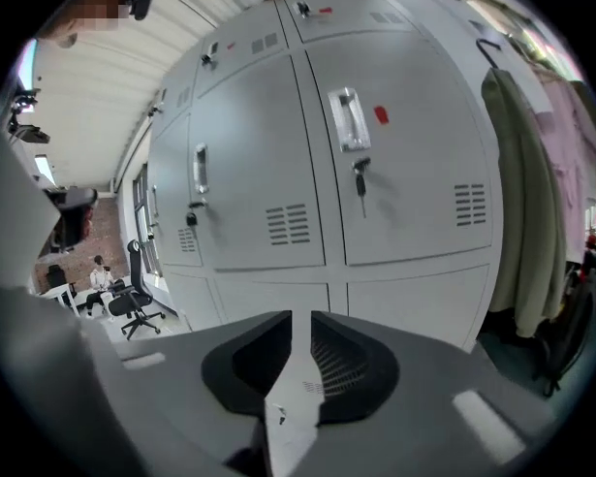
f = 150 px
(1) How far is the key near (360,176) from me, looking through this camera? Reply in plain English.
Solution: The key near (360,176) sits about 17.2 centimeters away.
(2) How far off is the spot at (213,193) from the chrome handle near (345,116)? Reply in plain English.
Solution: I get 27.6 centimeters.
(3) Find a locker door. Give the pixel, then the depth in cm.
Solution: (391,156), 16.6 centimeters
